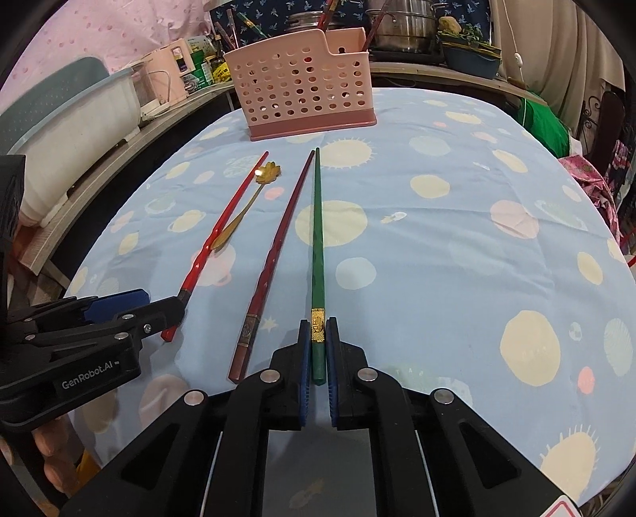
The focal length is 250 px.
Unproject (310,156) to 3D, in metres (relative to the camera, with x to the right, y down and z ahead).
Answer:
(-0.010, -0.119, 0.247)

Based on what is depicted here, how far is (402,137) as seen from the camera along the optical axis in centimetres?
25.0

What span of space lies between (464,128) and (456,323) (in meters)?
0.295

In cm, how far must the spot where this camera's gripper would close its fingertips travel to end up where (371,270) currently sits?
5.0

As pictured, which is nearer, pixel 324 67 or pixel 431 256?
pixel 431 256

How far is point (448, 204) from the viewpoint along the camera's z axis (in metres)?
0.170

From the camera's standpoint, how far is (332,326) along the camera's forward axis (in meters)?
0.112

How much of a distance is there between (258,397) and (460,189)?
0.684 feet

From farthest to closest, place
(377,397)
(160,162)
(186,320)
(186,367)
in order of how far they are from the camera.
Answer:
1. (160,162)
2. (186,320)
3. (186,367)
4. (377,397)

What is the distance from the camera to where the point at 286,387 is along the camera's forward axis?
0.239 feet

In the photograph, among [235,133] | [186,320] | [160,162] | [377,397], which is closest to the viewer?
[377,397]

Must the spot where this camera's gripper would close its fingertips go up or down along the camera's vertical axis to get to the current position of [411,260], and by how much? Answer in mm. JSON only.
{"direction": "up", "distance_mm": 41}

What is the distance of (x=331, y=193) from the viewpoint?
0.659 ft

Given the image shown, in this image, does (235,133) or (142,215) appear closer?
(142,215)

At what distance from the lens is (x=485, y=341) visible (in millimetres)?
105

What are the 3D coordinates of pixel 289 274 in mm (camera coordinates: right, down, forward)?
(-19, 5, 156)

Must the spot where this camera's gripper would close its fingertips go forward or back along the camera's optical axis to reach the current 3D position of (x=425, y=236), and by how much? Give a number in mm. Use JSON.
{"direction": "forward", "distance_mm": 26}

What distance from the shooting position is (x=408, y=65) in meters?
0.582

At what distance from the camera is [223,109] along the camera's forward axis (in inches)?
25.97

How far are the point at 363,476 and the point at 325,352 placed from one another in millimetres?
65

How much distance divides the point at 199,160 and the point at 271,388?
359 millimetres

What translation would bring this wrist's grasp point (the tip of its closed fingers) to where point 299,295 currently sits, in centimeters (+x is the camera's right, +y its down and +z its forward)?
(-1.3, -2.0, 1.6)

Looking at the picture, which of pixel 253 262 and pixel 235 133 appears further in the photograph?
pixel 235 133

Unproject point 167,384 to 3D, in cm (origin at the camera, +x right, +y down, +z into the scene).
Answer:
(-9.5, 7.3, 11.9)

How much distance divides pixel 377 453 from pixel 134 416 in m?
0.158

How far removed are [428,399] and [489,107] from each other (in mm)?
578

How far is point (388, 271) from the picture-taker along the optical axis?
144mm
